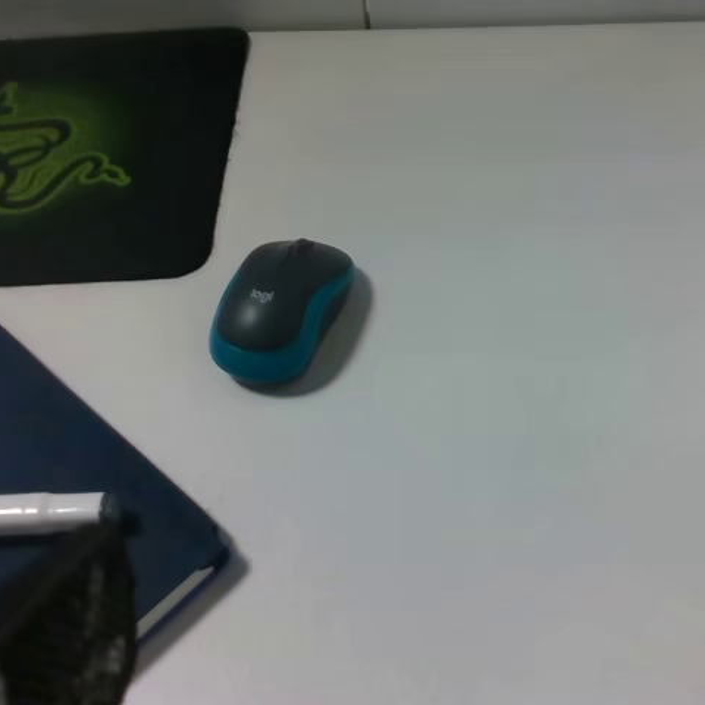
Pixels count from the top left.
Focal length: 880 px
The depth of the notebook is 41.4 cm.
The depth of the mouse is 43.1 cm.
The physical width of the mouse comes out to 5.5 cm.
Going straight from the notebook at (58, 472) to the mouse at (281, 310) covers 12.7 cm.
